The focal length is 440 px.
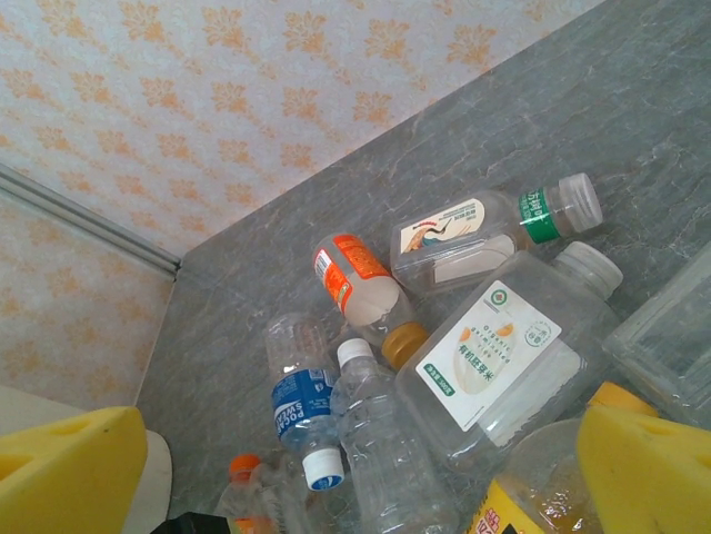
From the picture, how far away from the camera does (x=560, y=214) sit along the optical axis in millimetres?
305

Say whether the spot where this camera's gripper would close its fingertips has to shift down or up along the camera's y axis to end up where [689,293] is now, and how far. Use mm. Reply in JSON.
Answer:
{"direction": "up", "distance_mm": 20}

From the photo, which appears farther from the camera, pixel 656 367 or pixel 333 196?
pixel 333 196

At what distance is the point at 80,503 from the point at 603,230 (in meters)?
0.346

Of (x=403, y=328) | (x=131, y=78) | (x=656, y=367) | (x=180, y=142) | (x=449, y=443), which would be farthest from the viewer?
(x=180, y=142)

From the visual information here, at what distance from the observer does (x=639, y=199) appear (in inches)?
12.45

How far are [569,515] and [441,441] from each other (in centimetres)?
8.1

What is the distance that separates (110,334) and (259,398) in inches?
17.77

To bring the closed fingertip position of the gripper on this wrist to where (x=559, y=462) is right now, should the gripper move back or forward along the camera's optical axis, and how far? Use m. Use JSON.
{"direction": "forward", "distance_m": 0.135}

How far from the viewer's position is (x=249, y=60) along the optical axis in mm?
525

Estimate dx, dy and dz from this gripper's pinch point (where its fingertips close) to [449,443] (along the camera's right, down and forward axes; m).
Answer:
(0.055, 0.076, 0.175)

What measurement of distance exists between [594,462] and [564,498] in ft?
0.525

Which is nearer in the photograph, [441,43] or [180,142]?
[441,43]

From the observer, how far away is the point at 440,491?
283mm

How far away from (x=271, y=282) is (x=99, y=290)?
41.3 cm

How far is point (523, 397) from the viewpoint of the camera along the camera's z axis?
259mm

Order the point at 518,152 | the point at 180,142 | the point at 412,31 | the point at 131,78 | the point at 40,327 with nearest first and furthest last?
1. the point at 518,152
2. the point at 412,31
3. the point at 131,78
4. the point at 180,142
5. the point at 40,327

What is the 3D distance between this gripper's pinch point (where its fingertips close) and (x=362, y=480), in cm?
22.7

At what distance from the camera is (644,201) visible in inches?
12.32

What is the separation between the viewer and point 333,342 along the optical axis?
0.459 meters

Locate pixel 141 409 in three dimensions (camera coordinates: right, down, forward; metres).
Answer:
(-0.342, 0.229, 0.674)

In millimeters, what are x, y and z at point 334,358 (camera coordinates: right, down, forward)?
(-26, 98, 446)

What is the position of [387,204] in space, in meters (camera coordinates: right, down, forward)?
(0.032, -0.069, 0.511)

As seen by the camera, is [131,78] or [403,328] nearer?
[403,328]

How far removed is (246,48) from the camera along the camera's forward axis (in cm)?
51.3

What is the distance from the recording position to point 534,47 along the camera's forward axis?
0.470 m

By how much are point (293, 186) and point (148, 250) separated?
374 mm
